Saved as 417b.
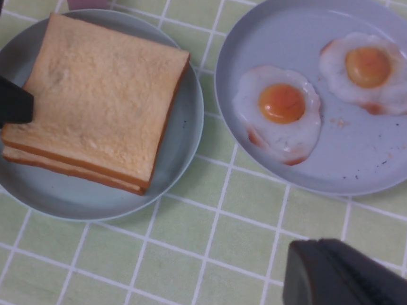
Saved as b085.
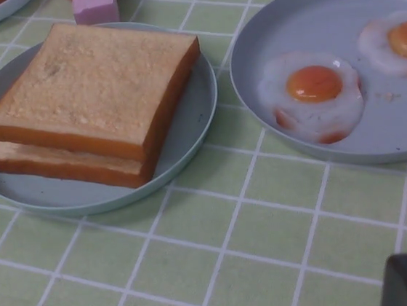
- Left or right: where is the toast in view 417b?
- Left
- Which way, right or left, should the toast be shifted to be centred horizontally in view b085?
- Right
